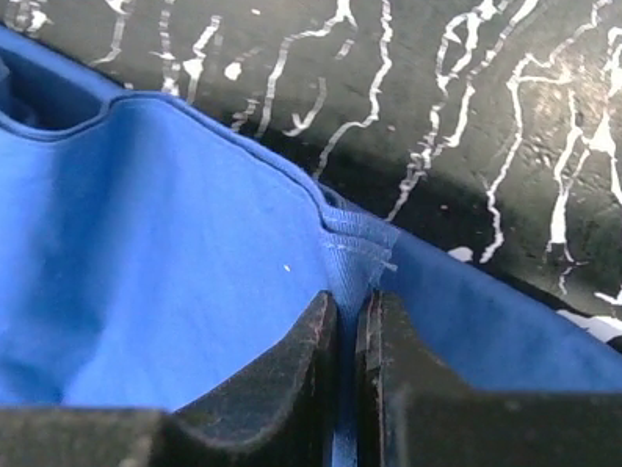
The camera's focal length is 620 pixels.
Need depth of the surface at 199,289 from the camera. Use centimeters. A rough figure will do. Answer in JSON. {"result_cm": 27}
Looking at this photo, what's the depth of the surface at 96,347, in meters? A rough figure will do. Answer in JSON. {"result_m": 0.29}
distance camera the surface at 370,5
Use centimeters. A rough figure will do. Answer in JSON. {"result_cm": 23}
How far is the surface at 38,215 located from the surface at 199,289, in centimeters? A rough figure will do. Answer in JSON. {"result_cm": 7}
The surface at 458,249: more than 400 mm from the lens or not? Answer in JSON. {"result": false}
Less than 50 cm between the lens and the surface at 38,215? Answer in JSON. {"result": true}
